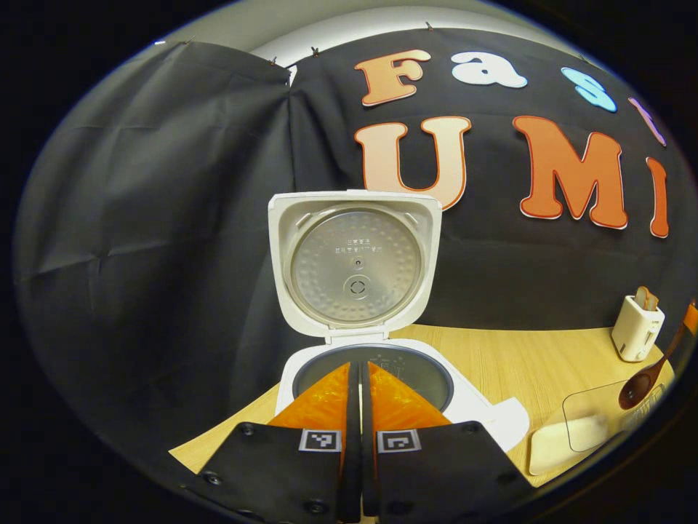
Input: What would you say the width of the lid near (353,237) is? Reply in plain English.
Output: About 23.7 cm.
Input: What distance is the lid near (353,237) from the camera at? Reply in plain English.
Output: Estimated at 31.7 cm.
